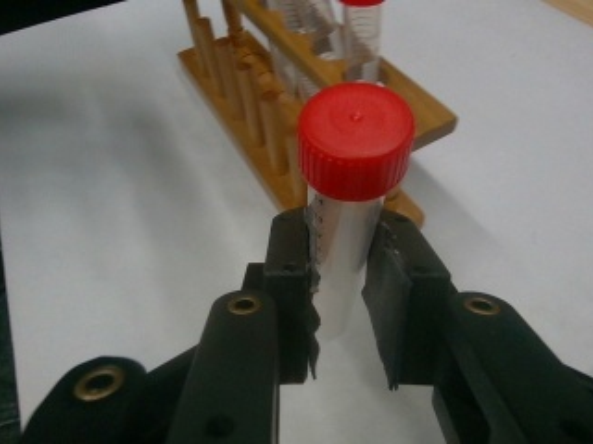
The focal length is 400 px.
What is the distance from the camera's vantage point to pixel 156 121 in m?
0.315

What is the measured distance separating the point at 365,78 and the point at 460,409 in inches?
6.12

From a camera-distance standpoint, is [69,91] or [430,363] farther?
[69,91]

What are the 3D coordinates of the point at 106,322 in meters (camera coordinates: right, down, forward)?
(-0.102, 0.054, 0.217)

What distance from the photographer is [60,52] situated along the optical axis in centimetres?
38.0

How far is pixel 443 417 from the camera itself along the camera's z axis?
7.4 centimetres

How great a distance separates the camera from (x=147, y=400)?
0.060 metres

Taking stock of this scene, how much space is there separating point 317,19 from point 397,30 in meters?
0.209

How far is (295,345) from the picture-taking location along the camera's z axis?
0.080m

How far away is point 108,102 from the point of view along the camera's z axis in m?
0.331

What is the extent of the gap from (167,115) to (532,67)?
0.299 m

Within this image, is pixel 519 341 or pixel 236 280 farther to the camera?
pixel 236 280

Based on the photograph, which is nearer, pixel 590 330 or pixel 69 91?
pixel 590 330

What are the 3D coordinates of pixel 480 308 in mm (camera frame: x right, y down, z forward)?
(33, 15, 72)

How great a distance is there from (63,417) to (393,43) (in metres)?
0.376

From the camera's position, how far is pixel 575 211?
0.797ft

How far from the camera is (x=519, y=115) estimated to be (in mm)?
295

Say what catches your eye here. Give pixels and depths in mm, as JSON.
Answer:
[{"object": "red-capped tube", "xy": [351, 195], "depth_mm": 59}]
